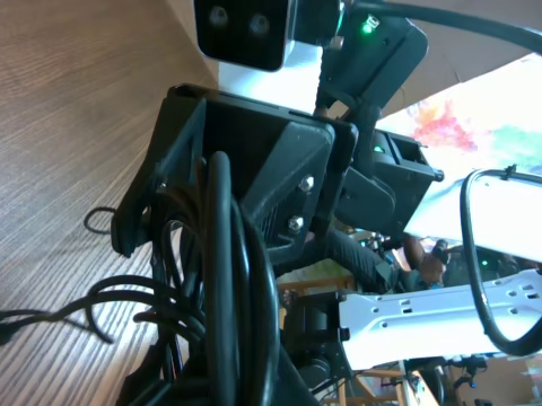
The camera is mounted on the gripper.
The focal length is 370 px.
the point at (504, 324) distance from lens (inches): 13
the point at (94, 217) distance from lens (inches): 14
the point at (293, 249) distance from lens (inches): 7
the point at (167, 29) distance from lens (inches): 26
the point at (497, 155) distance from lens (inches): 94
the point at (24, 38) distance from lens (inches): 14
